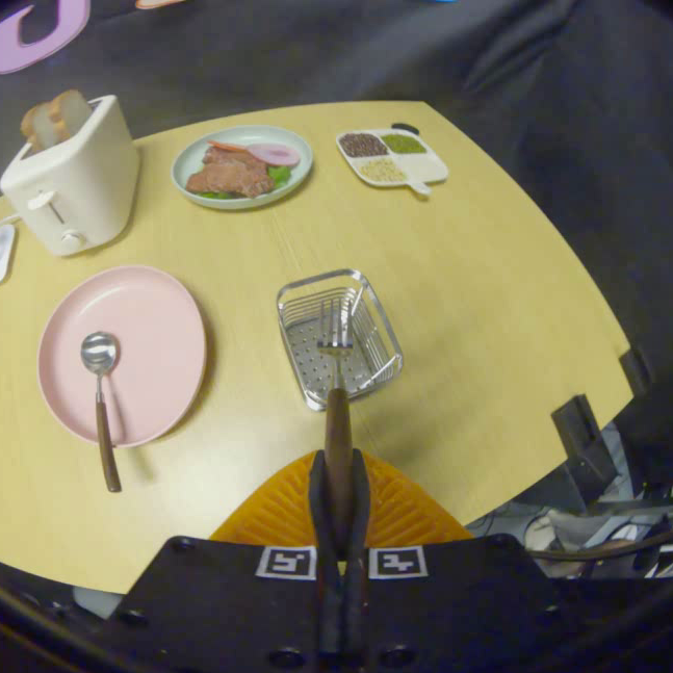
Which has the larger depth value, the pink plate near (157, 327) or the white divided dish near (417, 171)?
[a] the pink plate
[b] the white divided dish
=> [b]
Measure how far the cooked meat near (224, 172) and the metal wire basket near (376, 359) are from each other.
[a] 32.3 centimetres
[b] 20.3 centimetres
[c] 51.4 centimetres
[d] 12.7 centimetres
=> [a]
